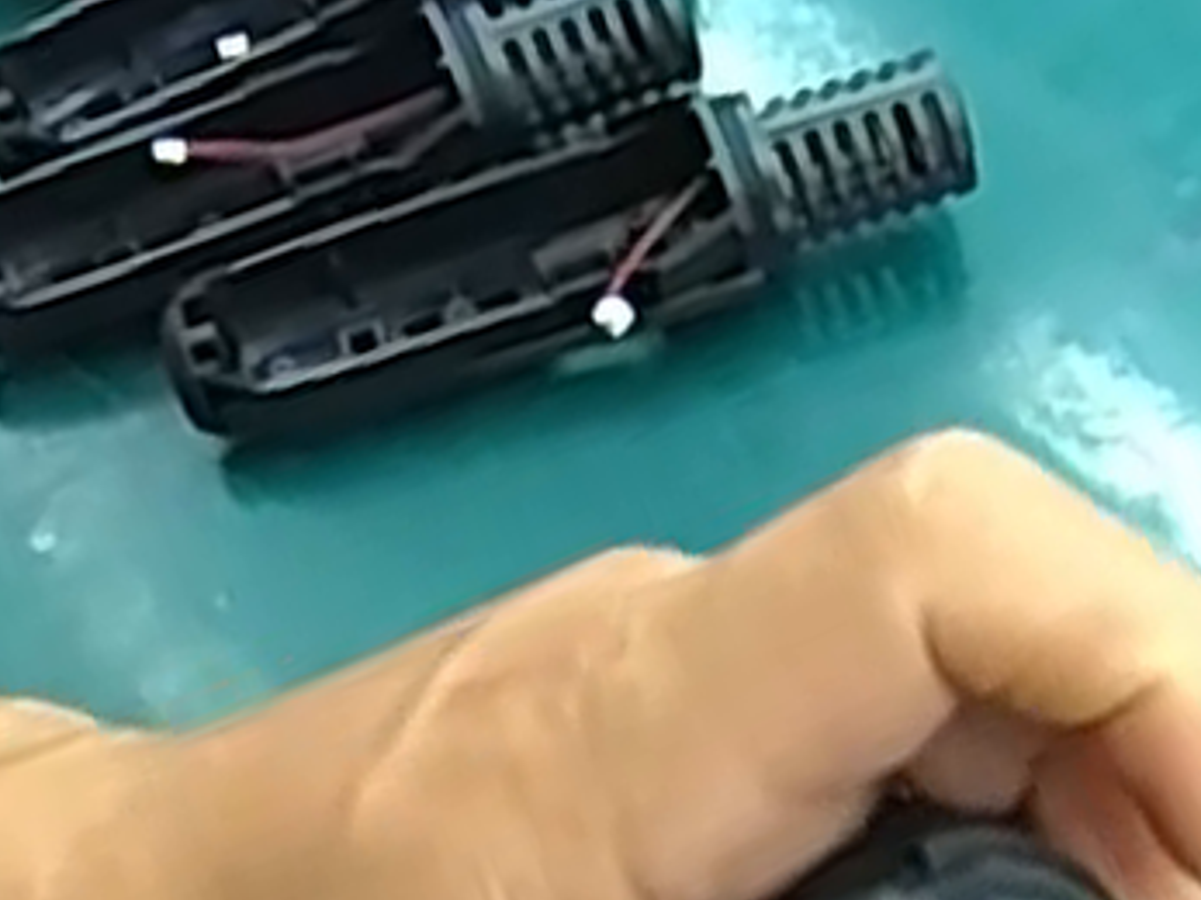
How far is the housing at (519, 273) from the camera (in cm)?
38.3
